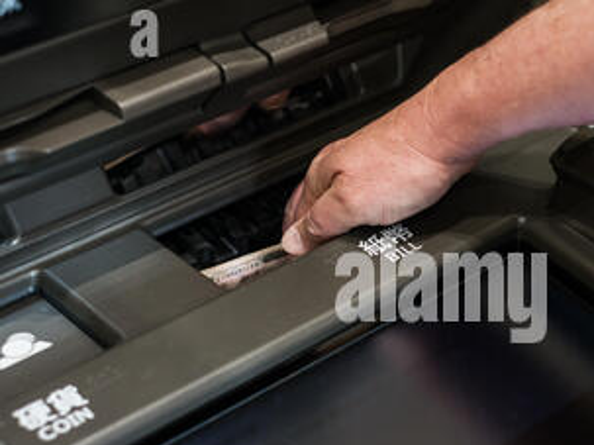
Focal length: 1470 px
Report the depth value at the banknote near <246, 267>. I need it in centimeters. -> 91.6 centimeters.
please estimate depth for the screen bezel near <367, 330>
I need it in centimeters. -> 85.4 centimeters.
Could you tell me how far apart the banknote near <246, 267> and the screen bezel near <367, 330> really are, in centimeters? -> 10.7 centimeters.
